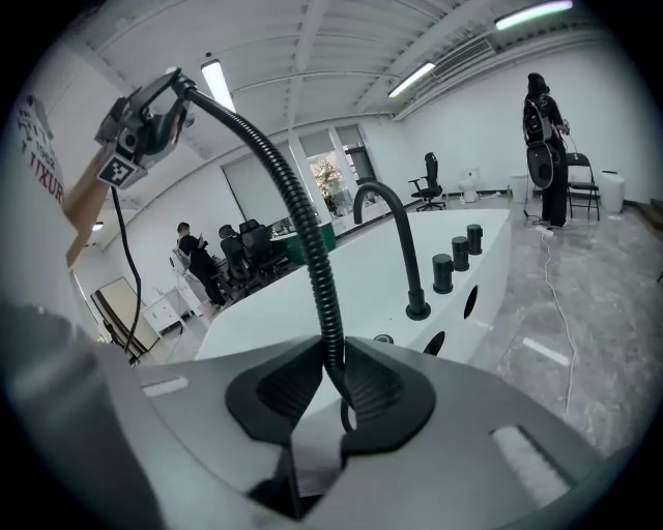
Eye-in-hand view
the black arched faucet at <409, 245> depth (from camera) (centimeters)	27
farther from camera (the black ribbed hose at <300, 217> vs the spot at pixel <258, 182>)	spot at pixel <258, 182>
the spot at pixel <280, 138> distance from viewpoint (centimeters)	280
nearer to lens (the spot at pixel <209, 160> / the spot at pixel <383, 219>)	spot at pixel <209, 160>
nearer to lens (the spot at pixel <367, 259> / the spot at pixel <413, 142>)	spot at pixel <367, 259>
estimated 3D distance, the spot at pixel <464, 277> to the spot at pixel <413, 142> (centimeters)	500
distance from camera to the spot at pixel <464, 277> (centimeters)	33
